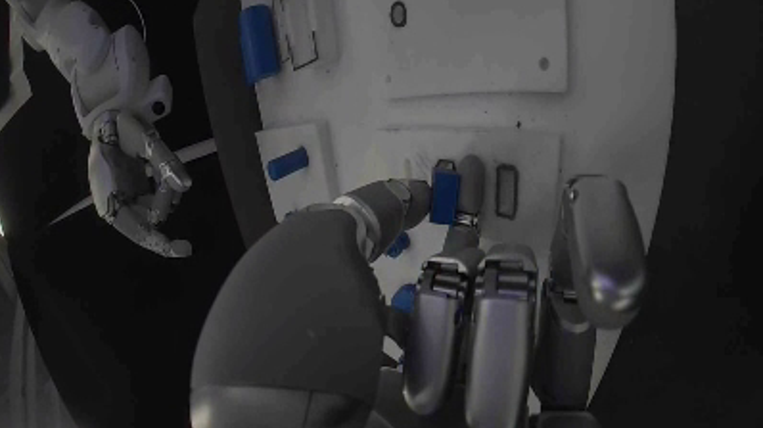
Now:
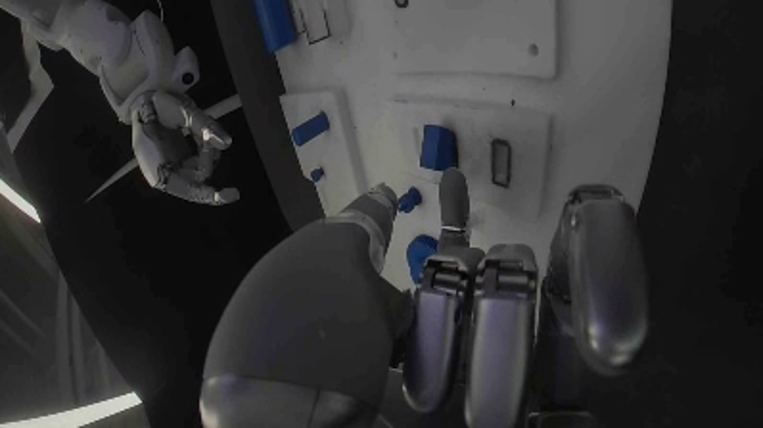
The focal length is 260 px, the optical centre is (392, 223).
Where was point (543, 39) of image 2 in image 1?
[554, 51]
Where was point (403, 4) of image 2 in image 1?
[401, 23]
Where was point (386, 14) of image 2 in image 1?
[381, 34]
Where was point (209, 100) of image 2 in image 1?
[181, 143]
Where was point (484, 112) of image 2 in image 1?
[488, 135]
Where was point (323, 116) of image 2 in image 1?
[302, 151]
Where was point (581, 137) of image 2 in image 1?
[593, 156]
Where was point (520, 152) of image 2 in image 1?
[528, 177]
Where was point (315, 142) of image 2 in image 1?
[292, 179]
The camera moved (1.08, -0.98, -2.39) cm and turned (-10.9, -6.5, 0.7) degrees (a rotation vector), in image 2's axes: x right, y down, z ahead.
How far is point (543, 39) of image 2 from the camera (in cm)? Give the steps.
In image 1: (554, 51)
Lens distortion: too large to triangulate
Depth by eye ≈ 9.2 cm
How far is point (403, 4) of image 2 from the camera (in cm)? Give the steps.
In image 1: (401, 23)
Lens distortion: too large to triangulate
Depth by eye ≈ 13.5 cm
